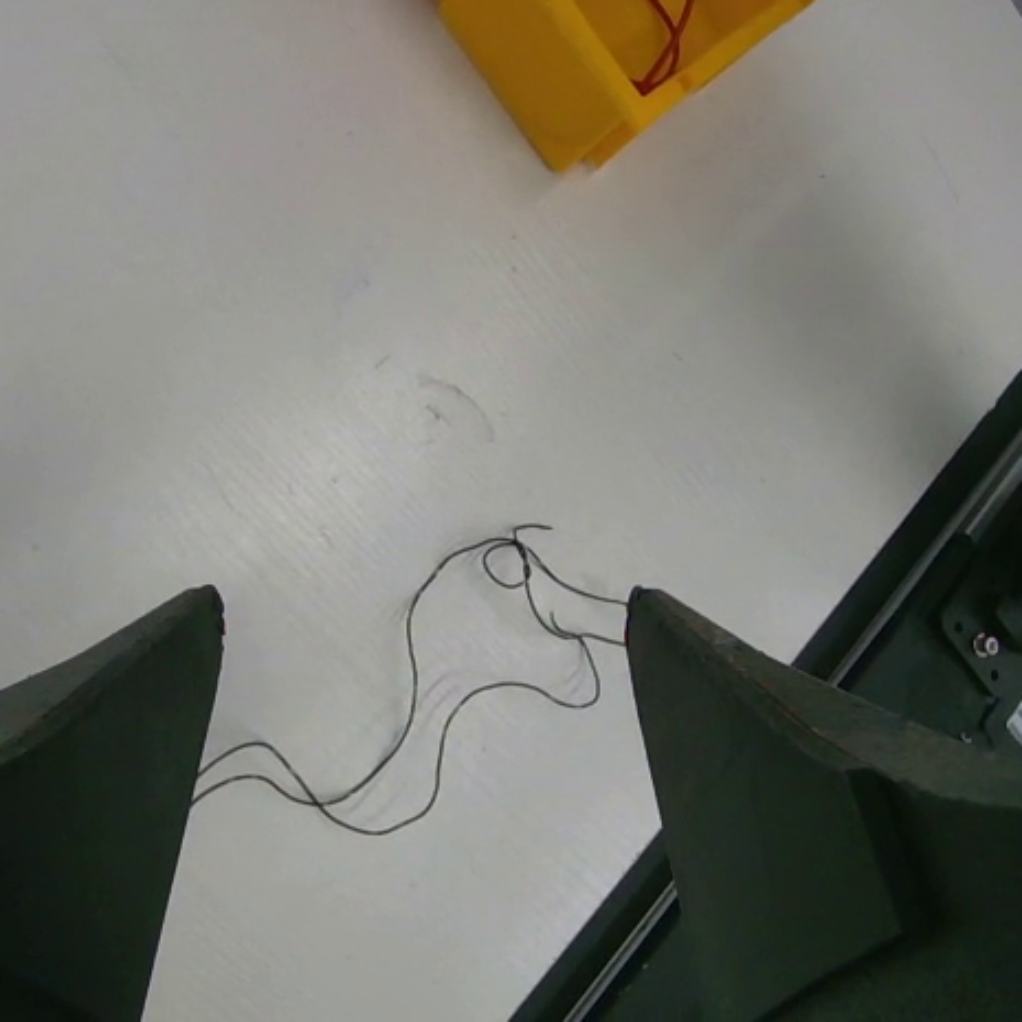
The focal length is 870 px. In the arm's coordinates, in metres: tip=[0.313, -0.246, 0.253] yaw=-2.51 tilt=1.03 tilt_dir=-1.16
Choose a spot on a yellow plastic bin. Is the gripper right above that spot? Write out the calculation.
Yellow plastic bin: pixel (561, 38)
Where the gripper would land: (240, 601)
Gap right in the picture ≈ 0.120 m
Gap up in the picture ≈ 0.240 m
Picture right, in the arm's axes = (cos(yaw), sin(yaw)) = (cos(-2.51), sin(-2.51)) = (-0.807, -0.590)
Picture up, in the arm's axes = (-sin(yaw), cos(yaw)) = (0.590, -0.807)
Move = gap right × picture right + gap up × picture up = 0.120 × (-0.807, -0.590) + 0.240 × (0.590, -0.807) = (0.045, -0.264) m
Target = tip + move = (0.313, -0.246) + (0.045, -0.264) = (0.358, -0.510) m
Length of the move = √(0.045² + (-0.264)²) = 0.268 m
Lined up (within 0.02 m)? 0.268 ≥ 0.02, so no
